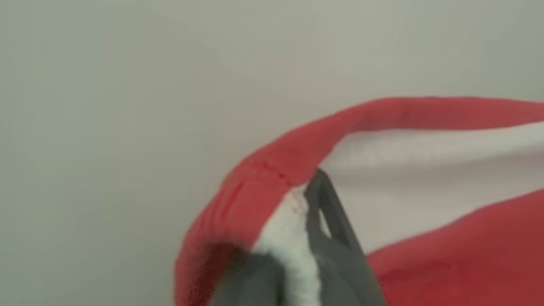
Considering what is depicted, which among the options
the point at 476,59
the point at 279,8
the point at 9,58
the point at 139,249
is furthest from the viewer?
the point at 476,59

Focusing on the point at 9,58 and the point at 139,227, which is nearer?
the point at 9,58

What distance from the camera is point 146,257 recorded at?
11.19 inches

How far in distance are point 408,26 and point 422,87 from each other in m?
0.051

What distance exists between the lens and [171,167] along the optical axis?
0.262 m

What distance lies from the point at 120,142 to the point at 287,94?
0.102 metres

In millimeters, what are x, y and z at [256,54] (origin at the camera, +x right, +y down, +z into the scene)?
(-9, -57, 253)

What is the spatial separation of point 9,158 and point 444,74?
11.40 inches

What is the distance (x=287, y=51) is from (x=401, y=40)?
87 millimetres

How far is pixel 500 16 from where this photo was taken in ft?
1.079

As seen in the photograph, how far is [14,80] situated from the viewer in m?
0.204

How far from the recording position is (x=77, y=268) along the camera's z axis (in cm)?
26.5

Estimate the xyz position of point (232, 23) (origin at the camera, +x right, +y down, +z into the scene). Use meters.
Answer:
(-0.022, -0.070, 0.239)

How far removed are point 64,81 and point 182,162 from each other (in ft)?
0.261

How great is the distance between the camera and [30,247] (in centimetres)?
24.6

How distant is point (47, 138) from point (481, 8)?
0.297m

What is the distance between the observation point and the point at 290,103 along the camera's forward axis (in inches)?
11.02

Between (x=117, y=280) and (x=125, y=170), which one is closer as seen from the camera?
(x=125, y=170)

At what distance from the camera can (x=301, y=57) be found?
267mm

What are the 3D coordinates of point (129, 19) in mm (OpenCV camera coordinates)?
(-70, -65, 215)

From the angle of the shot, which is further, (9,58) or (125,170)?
(125,170)

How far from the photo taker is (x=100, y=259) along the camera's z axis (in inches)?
10.63

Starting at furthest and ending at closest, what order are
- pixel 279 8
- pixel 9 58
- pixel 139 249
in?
pixel 139 249, pixel 279 8, pixel 9 58
